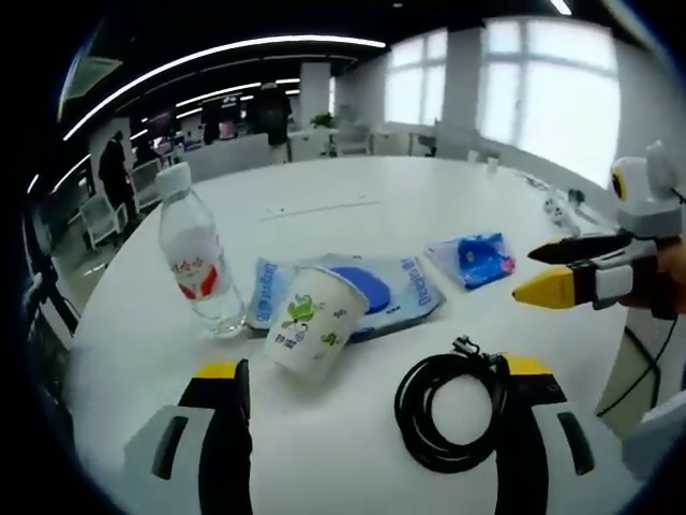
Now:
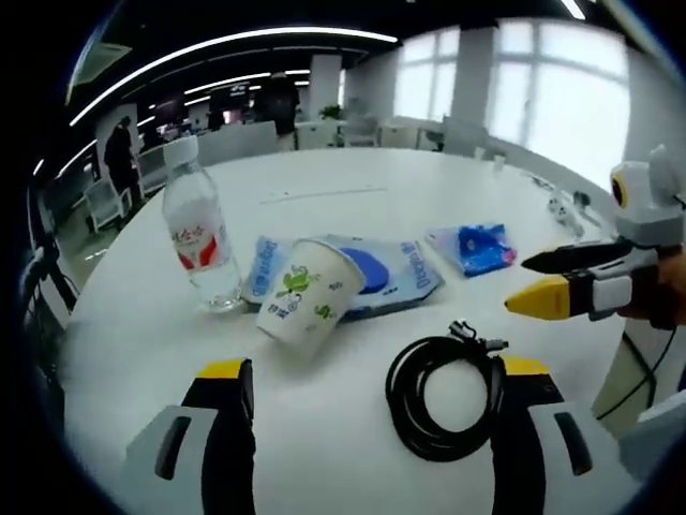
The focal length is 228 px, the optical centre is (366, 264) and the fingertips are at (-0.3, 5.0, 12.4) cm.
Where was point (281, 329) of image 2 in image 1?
[289, 359]
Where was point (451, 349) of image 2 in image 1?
[456, 365]
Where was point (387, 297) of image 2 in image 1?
[390, 316]
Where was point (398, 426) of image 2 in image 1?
[408, 443]
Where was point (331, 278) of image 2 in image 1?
[335, 306]
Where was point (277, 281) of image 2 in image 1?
[281, 310]
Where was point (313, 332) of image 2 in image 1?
[321, 359]
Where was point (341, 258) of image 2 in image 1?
[343, 284]
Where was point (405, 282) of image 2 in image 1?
[407, 300]
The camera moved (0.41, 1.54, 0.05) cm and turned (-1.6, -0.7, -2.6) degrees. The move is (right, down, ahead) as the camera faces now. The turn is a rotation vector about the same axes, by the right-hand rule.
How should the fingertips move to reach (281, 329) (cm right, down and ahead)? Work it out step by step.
Same point in image 1: (289, 359)
Lens distortion: too large to triangulate
Estimated depth ≈ 14.8 cm
Right of the camera ≈ -6.0 cm
Down from the camera ≈ 4.6 cm
Offset = (right, down, depth) − fingertips = (-6.0, 4.6, 14.8) − (-0.3, 5.0, 12.4) = (-5.7, -0.4, 2.4) cm
Would the fingertips close on that exact spot? no
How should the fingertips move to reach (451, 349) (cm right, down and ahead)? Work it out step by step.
Same point in image 1: (456, 365)
Lens distortion: too large to triangulate
Estimated depth ≈ 18.5 cm
Right of the camera ≈ 7.7 cm
Down from the camera ≈ 7.6 cm
Offset = (right, down, depth) − fingertips = (7.7, 7.6, 18.5) − (-0.3, 5.0, 12.4) = (8.0, 2.6, 6.1) cm
Would the fingertips close on that exact spot? no
